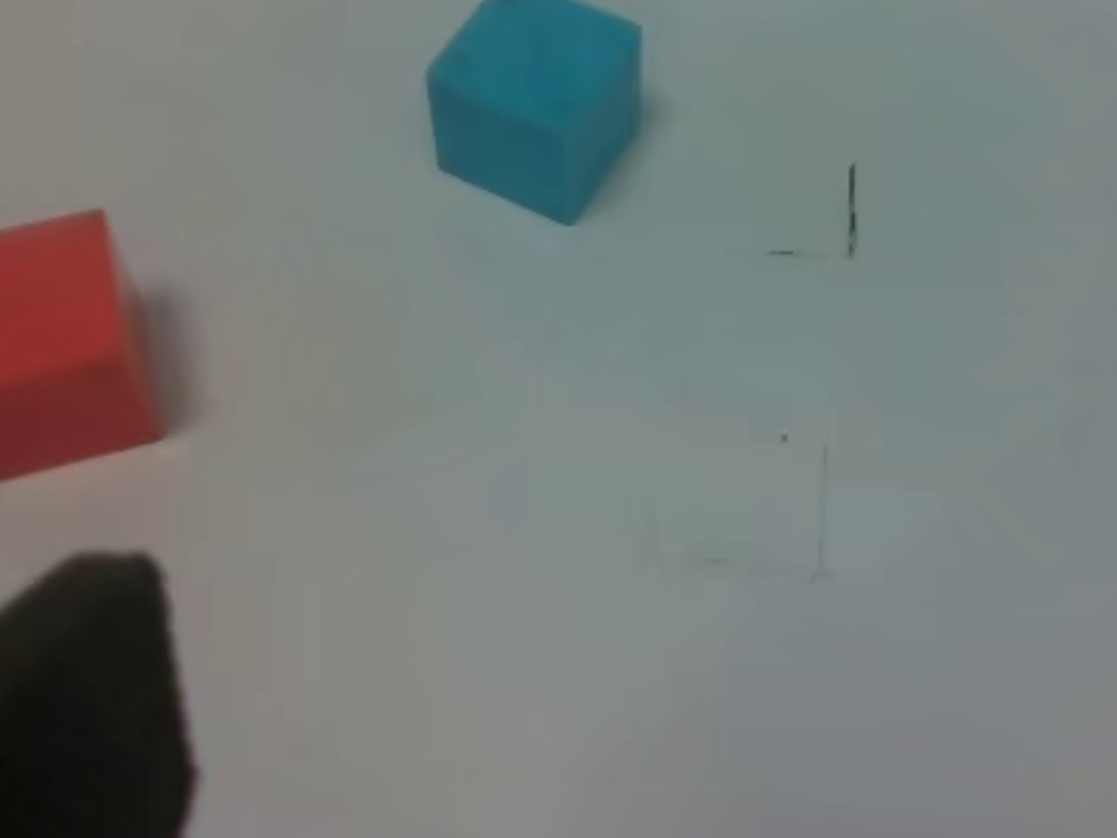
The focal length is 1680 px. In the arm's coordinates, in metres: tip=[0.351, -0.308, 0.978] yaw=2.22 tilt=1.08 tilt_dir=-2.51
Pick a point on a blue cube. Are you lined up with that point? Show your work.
Blue cube: pixel (531, 96)
Where the gripper would land if it went straight down: below the picture
Gap right in the picture ≈ -0.039 m
Gap up in the picture ≈ 0.230 m
Picture right, in the arm's axes = (cos(yaw), sin(yaw)) = (cos(2.22), sin(2.22)) = (-0.605, 0.797)
Picture up, in the arm's axes = (-sin(yaw), cos(yaw)) = (-0.797, -0.605)
Move = gap right * picture right + gap up * picture up = -0.039 * (-0.605, 0.797) + 0.230 * (-0.797, -0.605) = (-0.160, -0.170) m
New position = tip + move = (0.351, -0.308) + (-0.160, -0.170) = (0.191, -0.478) m
Distance to move = sqrt((-0.160)^2 + (-0.170)^2) = 0.233 m
Lined up (within 0.02 m)? 0.233 >= 0.02, so no
